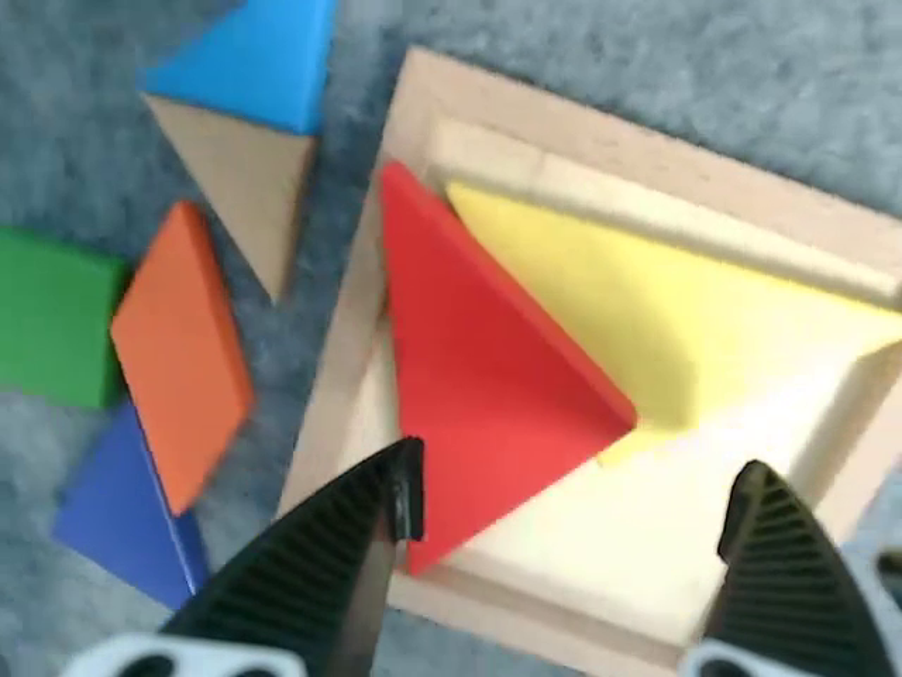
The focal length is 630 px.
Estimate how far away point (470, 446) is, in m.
0.135
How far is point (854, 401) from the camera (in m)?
0.134
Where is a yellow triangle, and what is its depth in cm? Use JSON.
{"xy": [677, 310], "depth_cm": 12.6}
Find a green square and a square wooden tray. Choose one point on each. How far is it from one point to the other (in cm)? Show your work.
Green square: pixel (57, 319), depth ≈ 14.0 cm
Square wooden tray: pixel (622, 127), depth ≈ 11.7 cm
Offset in the image plane ≈ 12.3 cm
Depth offset = 14.0 - 11.7 = 2.3 cm
Distance = √(offset in the image plane² + depth offset²) = √(12.3² + 2.3²) = 12.5 cm
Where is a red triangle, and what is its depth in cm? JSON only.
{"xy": [486, 375], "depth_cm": 12.8}
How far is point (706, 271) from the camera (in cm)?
12.3
